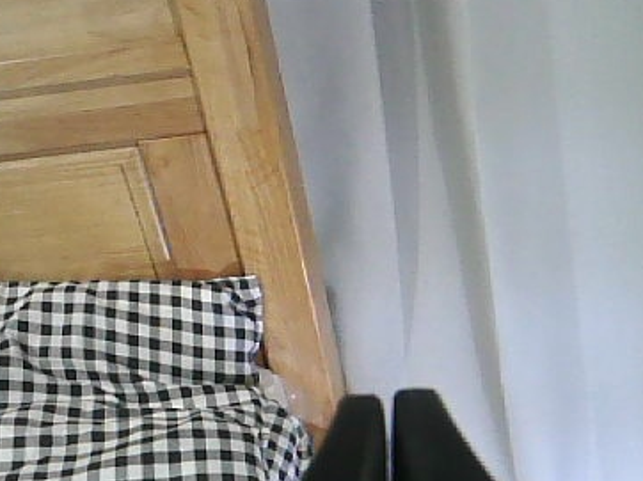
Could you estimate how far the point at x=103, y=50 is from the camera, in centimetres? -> about 75.8 cm
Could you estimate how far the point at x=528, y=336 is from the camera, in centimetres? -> about 89.8 cm
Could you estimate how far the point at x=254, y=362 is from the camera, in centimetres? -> about 86.3 cm
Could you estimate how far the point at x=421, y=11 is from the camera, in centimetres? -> about 81.9 cm
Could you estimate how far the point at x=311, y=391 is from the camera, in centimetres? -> about 90.2 cm
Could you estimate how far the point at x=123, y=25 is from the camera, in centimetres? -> about 74.5 cm
